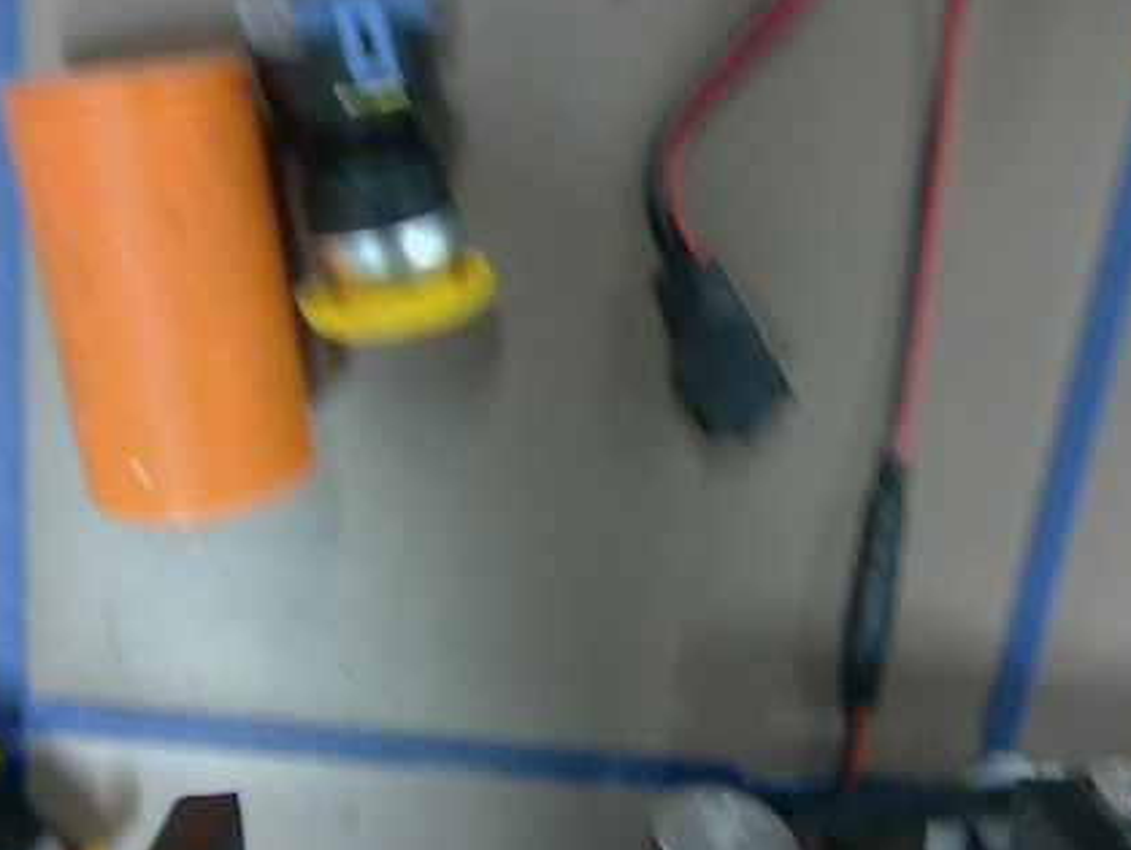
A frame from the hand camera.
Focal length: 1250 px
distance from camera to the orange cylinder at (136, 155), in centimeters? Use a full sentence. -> The depth of the orange cylinder at (136, 155) is 22.0 cm.
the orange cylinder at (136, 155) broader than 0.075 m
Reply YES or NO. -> NO
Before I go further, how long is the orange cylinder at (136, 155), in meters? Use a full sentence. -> Physically, the orange cylinder at (136, 155) is about 0.085 m in length.
